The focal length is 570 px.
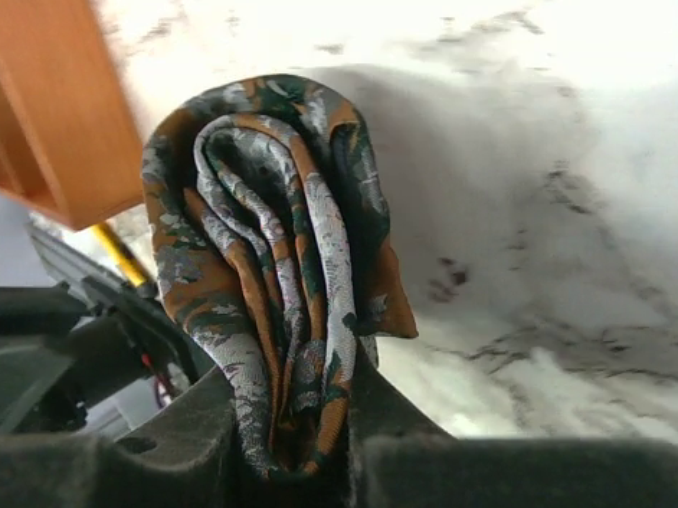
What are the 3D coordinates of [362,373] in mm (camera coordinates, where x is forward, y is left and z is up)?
(106, -4, -22)

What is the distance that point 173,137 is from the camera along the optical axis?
0.481ft

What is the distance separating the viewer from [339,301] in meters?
0.105

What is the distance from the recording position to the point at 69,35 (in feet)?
0.829

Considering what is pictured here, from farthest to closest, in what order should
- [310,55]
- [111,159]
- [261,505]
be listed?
1. [111,159]
2. [310,55]
3. [261,505]

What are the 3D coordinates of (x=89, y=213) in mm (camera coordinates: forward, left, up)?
(276, 123, 20)

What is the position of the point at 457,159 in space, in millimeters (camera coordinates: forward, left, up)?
(143, -30, 24)

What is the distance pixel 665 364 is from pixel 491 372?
53mm

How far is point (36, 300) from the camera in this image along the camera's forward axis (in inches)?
7.24

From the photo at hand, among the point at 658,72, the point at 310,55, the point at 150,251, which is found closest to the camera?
the point at 658,72

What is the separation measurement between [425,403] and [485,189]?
96 mm

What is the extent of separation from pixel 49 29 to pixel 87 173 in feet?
0.214

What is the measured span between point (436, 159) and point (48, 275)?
0.666 metres

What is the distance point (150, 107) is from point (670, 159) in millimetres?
222

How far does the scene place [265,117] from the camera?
0.132 metres

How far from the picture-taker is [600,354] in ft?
0.450

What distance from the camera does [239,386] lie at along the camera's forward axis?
0.098 metres

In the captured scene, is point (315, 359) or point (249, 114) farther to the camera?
point (249, 114)

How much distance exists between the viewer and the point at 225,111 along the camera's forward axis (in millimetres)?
148

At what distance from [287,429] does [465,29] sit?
0.092m

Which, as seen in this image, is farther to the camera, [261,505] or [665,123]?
[665,123]

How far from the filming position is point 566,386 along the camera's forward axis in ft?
0.493

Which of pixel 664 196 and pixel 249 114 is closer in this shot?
pixel 664 196
